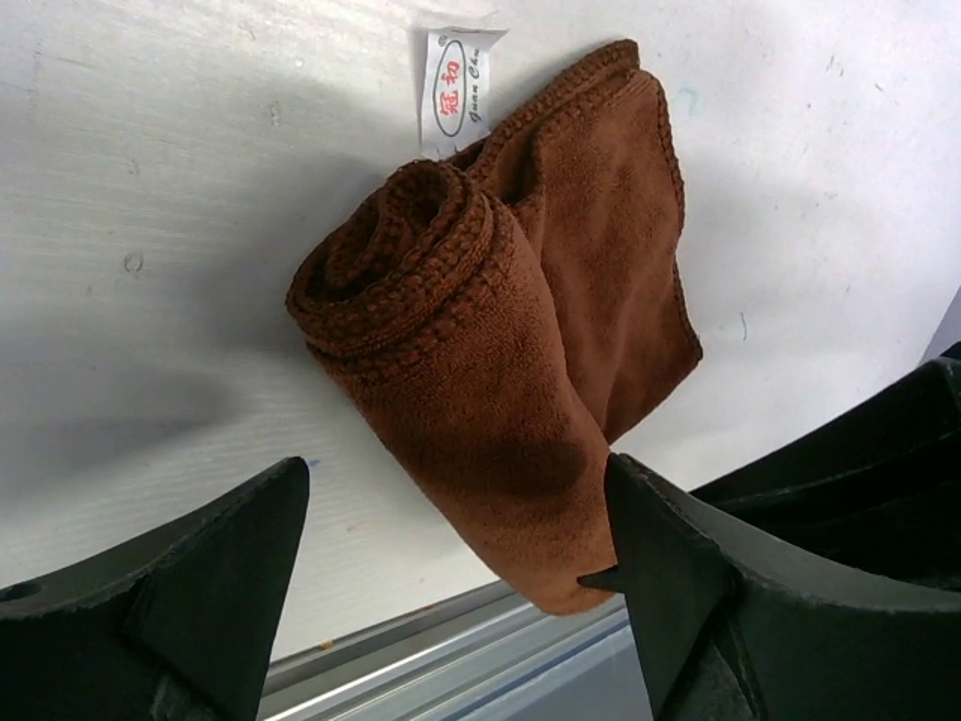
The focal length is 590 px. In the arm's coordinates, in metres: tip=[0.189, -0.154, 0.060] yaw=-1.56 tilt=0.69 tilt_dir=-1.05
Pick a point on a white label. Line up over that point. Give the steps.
White label: at (458, 63)
Where the gripper would land: (458, 462)
Gap right in the picture ≈ 0.034 m
Gap up in the picture ≈ 0.087 m
Picture right, in the arm's axes = (cos(yaw), sin(yaw)) = (cos(-1.56), sin(-1.56)) = (0.011, -1.000)
Picture up, in the arm's axes = (-sin(yaw), cos(yaw)) = (1.000, 0.011)
Move = gap right · picture right + gap up · picture up = 0.034 · (0.011, -1.000) + 0.087 · (1.000, 0.011) = (0.087, -0.033) m
Goal = tip + move = (0.189, -0.154) + (0.087, -0.033) = (0.276, -0.187) m
Distance to move = √(0.087² + (-0.033)²) = 0.093 m
Already lined up (within 0.02 m)? 0.093 ≥ 0.02, so no
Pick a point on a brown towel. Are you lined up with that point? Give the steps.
Brown towel: at (491, 307)
Where the gripper would land: (458, 462)
Gap right in the picture ≈ 0.007 m
Gap up in the picture ≈ 0.041 m
Picture right, in the arm's axes = (cos(yaw), sin(yaw)) = (cos(-1.56), sin(-1.56)) = (0.011, -1.000)
Picture up, in the arm's axes = (-sin(yaw), cos(yaw)) = (1.000, 0.011)
Move = gap right · picture right + gap up · picture up = 0.007 · (0.011, -1.000) + 0.041 · (1.000, 0.011) = (0.041, -0.007) m
Goal = tip + move = (0.189, -0.154) + (0.041, -0.007) = (0.230, -0.161) m
Distance to move = √(0.041² + (-0.007)²) = 0.042 m
Lined up (within 0.02 m)? 0.042 ≥ 0.02, so no
